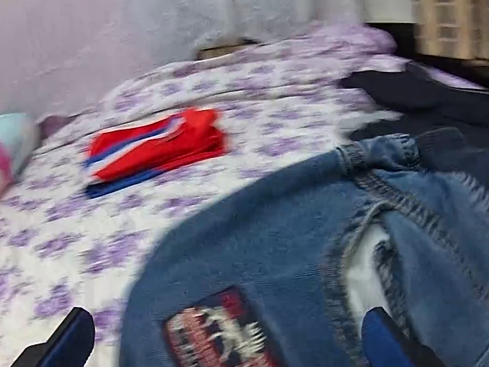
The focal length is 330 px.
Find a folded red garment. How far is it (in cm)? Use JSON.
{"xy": [156, 148], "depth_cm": 46.8}
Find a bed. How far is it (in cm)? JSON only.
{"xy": [28, 244], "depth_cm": 34.8}
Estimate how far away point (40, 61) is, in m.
0.663
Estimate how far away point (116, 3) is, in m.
0.646
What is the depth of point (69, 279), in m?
0.280
